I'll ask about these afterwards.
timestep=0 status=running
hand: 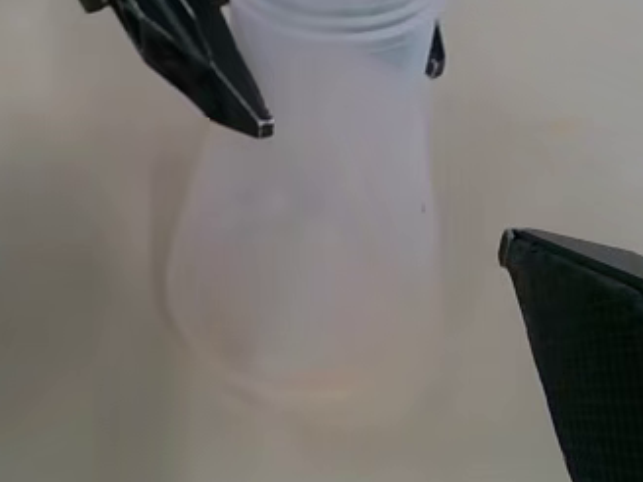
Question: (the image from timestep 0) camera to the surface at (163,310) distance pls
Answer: 251 mm

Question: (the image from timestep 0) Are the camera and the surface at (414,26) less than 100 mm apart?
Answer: no

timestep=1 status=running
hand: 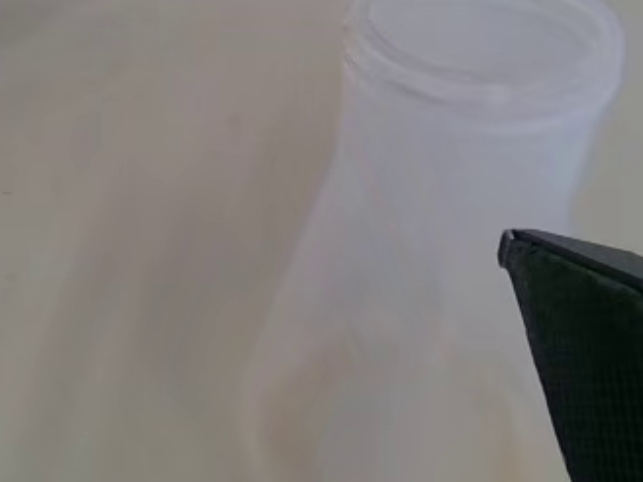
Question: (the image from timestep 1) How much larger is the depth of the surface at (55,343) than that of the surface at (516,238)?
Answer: 114 mm

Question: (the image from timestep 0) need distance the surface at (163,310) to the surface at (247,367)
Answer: 35 mm

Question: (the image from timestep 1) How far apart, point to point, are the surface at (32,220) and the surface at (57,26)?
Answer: 143 mm

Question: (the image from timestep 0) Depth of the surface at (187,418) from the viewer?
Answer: 228 mm

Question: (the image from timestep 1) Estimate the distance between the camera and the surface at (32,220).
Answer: 263 mm

